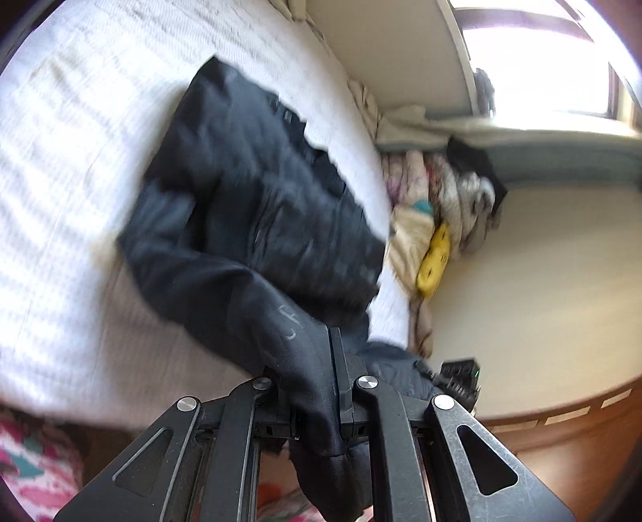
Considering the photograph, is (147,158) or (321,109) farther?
(321,109)

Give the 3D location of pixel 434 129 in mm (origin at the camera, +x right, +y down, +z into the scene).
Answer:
(528, -625, 851)

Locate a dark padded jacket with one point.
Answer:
[257, 209]

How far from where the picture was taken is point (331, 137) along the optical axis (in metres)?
0.563

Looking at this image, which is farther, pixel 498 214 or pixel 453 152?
pixel 498 214

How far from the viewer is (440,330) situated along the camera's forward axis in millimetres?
1103

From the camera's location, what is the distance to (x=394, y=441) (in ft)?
0.167

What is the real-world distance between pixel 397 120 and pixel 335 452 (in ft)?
3.823

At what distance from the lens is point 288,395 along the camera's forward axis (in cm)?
7.9

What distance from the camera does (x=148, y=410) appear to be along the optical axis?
0.523ft

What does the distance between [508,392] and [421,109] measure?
4.412 feet

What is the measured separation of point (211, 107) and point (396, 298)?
798mm

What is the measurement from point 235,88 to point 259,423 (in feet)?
1.060

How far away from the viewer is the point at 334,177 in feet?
1.269

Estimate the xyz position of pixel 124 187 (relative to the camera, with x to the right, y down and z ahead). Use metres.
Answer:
(-0.172, -0.077, 0.165)

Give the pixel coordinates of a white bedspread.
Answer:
(72, 169)

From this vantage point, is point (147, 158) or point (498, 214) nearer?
point (147, 158)

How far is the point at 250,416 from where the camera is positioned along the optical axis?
64 mm

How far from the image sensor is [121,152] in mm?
158
